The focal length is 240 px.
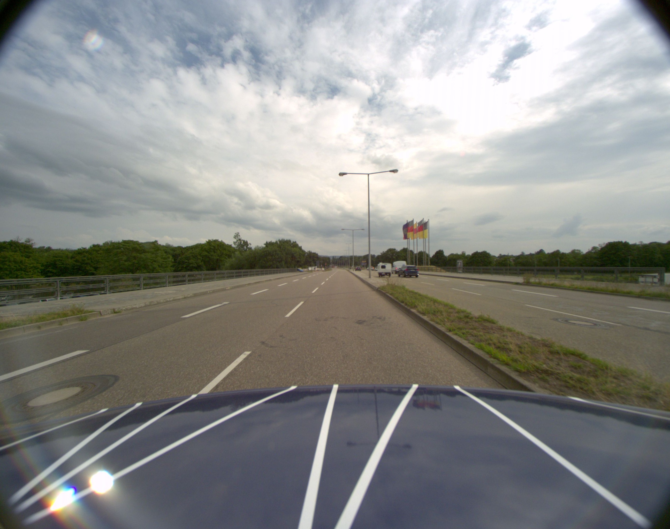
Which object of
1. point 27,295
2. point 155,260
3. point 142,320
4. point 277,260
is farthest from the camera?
point 155,260

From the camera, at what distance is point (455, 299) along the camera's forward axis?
11.2 metres

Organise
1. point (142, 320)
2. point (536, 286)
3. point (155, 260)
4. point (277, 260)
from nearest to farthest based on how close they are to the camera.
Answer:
point (142, 320) < point (536, 286) < point (277, 260) < point (155, 260)

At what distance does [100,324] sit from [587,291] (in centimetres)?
2326

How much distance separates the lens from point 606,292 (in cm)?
1281

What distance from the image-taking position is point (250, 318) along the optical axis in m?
7.92

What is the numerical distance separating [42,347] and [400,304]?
31.6ft

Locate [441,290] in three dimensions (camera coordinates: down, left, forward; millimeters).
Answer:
(1493, -6748, 15153)

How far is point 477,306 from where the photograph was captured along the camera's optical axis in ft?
31.1

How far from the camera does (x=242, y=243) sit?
76.1 meters

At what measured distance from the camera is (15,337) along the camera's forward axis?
20.6ft

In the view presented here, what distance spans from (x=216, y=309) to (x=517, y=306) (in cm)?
1238

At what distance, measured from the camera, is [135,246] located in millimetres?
61468

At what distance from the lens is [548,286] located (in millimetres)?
16361

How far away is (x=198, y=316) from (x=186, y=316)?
0.44 m

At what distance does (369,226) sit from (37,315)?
20.6m

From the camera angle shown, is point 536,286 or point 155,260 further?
point 155,260

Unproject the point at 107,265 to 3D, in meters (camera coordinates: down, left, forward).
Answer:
(-0.40, 59.77, 61.47)

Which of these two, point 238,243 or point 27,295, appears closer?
point 27,295

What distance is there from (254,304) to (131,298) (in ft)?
23.5

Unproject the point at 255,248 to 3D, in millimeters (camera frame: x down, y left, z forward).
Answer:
(-5161, 22368, 65032)

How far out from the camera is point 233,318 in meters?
7.97
